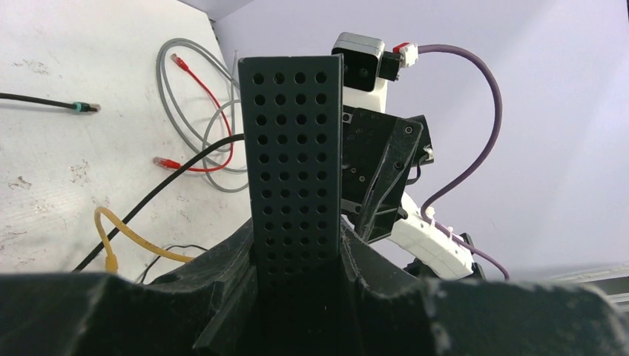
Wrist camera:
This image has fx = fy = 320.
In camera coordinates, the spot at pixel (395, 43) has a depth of 81.5 cm.
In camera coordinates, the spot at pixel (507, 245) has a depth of 89.5 cm.
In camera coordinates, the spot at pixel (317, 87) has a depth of 7.9 cm.
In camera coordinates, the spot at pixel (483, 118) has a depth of 81.9 cm.
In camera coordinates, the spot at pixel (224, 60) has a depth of 94.2 cm.
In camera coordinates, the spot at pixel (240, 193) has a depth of 76.7 cm.
